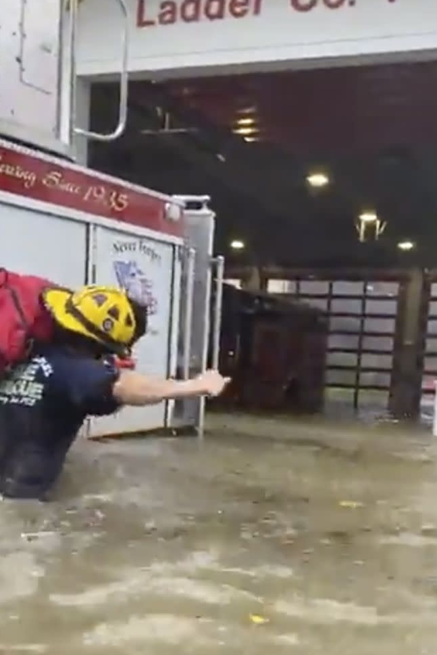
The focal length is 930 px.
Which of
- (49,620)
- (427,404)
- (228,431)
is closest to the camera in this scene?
(49,620)

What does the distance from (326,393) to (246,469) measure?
14891 mm

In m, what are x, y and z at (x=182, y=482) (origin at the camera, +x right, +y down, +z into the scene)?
(-0.17, 0.73, 4.37)

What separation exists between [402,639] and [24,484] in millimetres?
1796

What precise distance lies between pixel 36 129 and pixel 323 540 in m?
2.93

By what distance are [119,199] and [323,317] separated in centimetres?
996

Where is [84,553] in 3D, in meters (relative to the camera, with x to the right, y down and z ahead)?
(-0.41, 0.69, 2.81)

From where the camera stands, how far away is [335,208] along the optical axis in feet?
55.4

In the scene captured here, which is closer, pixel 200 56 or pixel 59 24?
pixel 59 24

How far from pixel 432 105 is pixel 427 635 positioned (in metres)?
8.93

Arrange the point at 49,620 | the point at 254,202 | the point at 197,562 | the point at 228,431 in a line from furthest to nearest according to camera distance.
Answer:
the point at 254,202, the point at 228,431, the point at 197,562, the point at 49,620

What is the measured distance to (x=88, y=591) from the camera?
7.95 ft

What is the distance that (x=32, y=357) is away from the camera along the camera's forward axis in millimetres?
3573

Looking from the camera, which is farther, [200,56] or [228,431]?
[200,56]

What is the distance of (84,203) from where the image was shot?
5.34 m

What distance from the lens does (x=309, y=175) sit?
14443 mm

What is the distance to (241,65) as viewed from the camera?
849 centimetres

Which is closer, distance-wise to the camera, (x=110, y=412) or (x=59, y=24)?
(x=110, y=412)

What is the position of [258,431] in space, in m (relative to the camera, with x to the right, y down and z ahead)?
(0.32, 0.83, 7.45)

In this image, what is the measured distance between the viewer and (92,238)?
17.9 feet

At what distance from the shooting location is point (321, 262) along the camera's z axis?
19769 millimetres

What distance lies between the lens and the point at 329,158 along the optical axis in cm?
1326

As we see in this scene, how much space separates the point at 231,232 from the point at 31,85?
45.2ft
